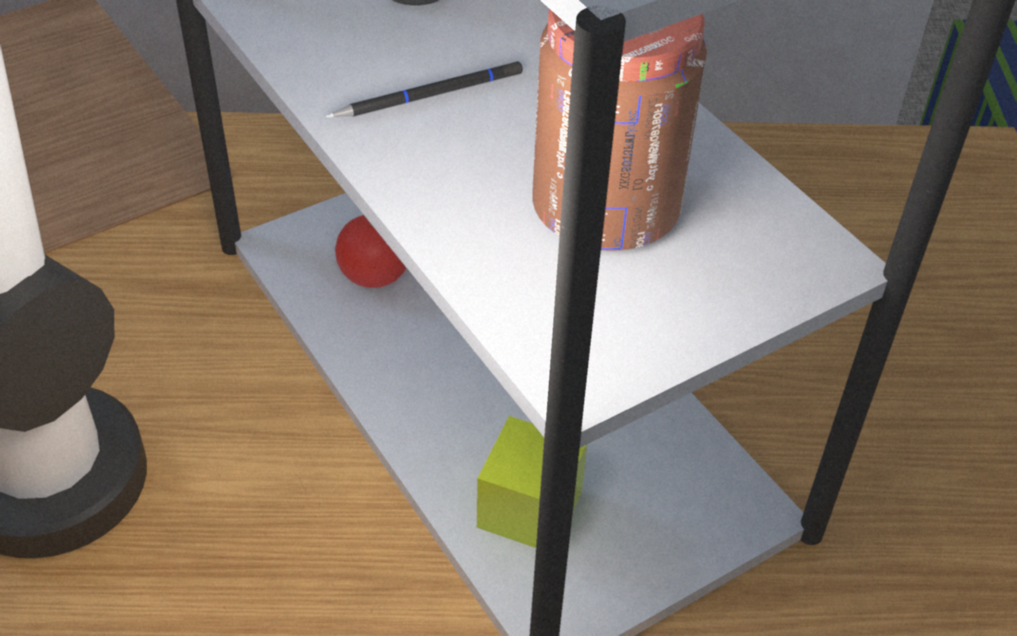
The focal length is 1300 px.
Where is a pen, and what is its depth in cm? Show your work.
Position in the image: (429, 90)
Edges: (326, 116), (522, 66)
Span in pixels = √((522 - 326)² + (116 - 66)²) = 202 px
Actual span ≈ 13.6 cm
Distance = focal length × actual span / span in pixels = 1300 × 13.6 / 202 = 87.5 cm
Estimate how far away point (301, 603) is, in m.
0.893
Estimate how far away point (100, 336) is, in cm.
83.9
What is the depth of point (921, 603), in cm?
90.6
